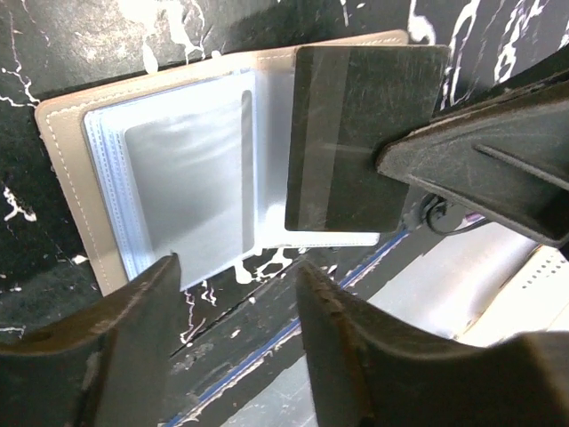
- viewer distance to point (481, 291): 0.669 m
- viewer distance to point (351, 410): 0.072 m
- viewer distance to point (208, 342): 0.244 m
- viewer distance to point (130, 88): 0.129 m
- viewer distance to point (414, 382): 0.050 m
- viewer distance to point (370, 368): 0.062 m
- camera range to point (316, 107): 0.151 m
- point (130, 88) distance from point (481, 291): 0.680 m
